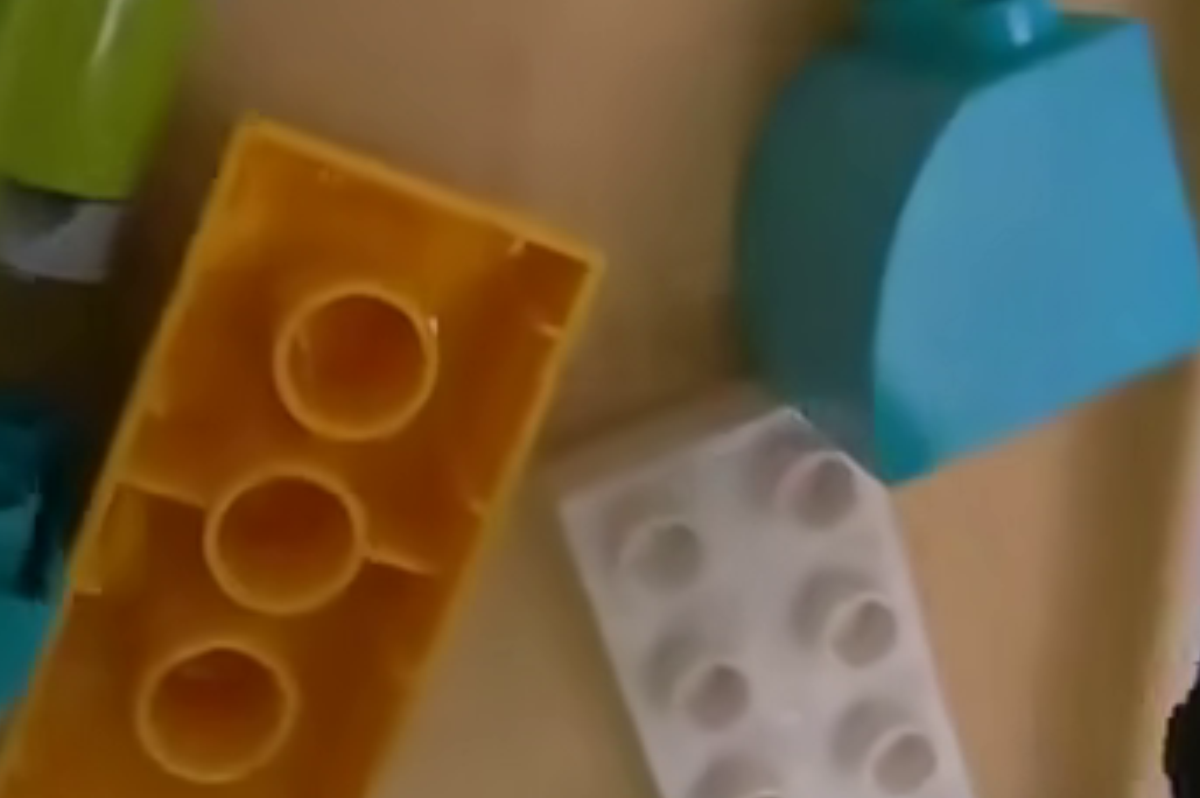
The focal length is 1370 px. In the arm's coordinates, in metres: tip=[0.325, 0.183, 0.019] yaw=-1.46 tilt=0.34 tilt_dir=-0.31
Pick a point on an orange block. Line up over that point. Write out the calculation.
Orange block: at (369, 327)
Where the gripper would land: (490, 626)
Error right in the image ≈ -0.009 m
Error up in the image ≈ 0.023 m
Image right, in the arm's axes = (cos(yaw), sin(yaw)) = (cos(-1.46), sin(-1.46)) = (0.111, -0.994)
Image up, in the arm's axes = (-sin(yaw), cos(yaw)) = (0.994, 0.111)
Move = error right × image right + error up × image up = -0.009 × (0.111, -0.994) + 0.023 × (0.994, 0.111) = (0.022, 0.011) m
Goal = tip + move = (0.325, 0.183) + (0.022, 0.011) = (0.347, 0.194) m
Length of the move = √(0.022² + 0.011²) = 0.025 m
Already lined up (within 0.02 m)? 0.025 ≥ 0.02, so no
